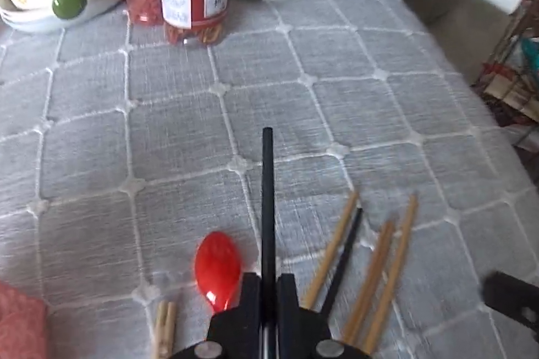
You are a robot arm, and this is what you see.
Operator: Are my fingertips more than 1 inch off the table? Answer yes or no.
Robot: Yes.
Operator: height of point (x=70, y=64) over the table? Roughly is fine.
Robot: 0 inches.
